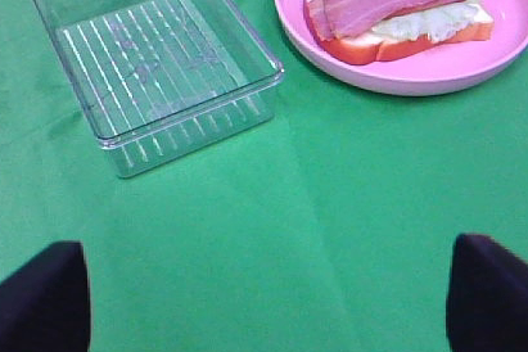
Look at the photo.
From the wrist camera view, how far is the sandwich at pixel <395, 3> from the fingertips, in inches?
16.2 inches
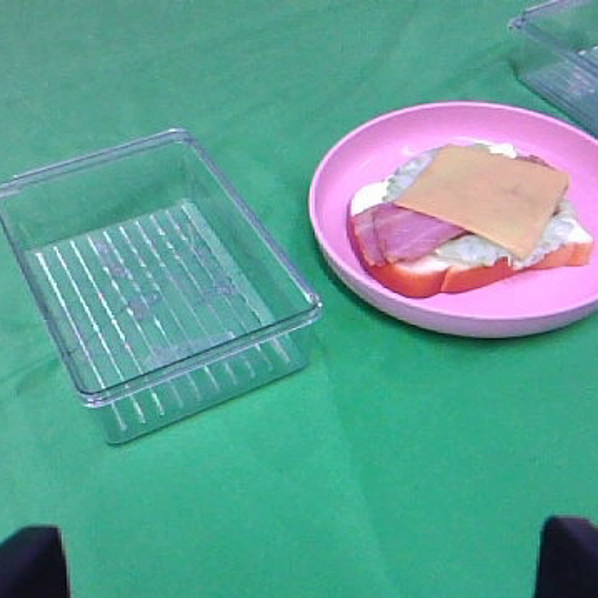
From the wrist camera view, how far is the cheese at pixel <503, 199> from the fingertips, in inches?
17.0 inches
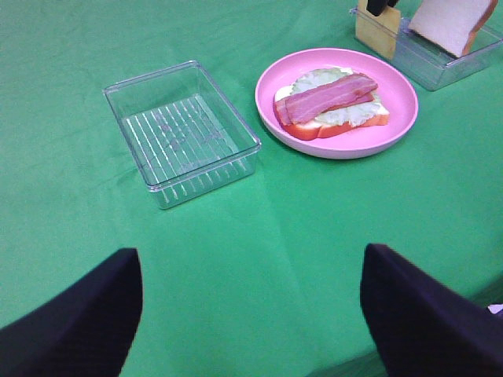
From the wrist camera view, how far is the plate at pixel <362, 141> from the fingertips, in inches?
16.0 inches
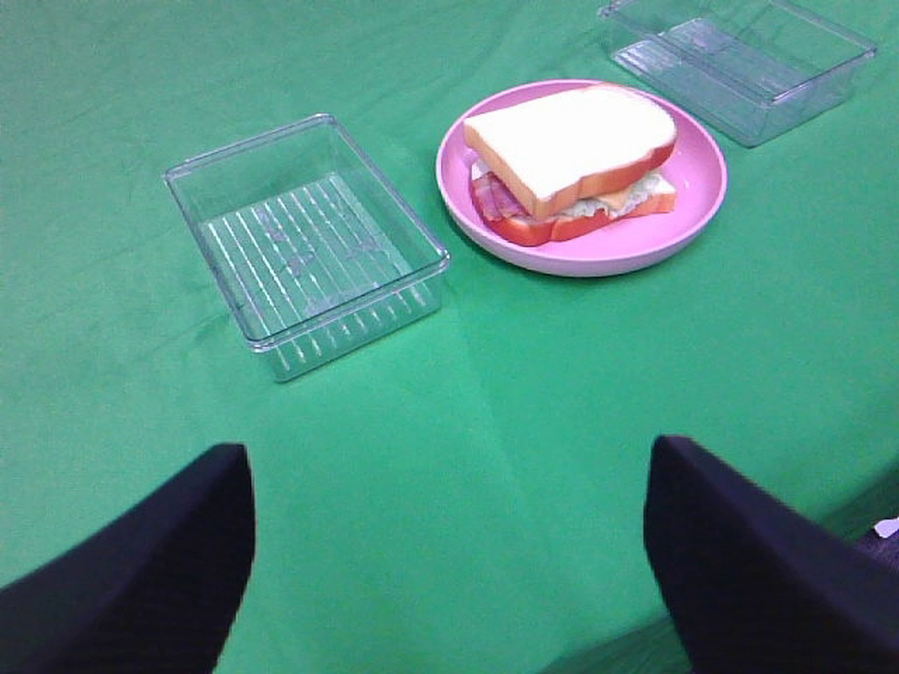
From the wrist camera view, how far is the bread slice at pixel <559, 148> from the fingertips, in inches?
15.9 inches
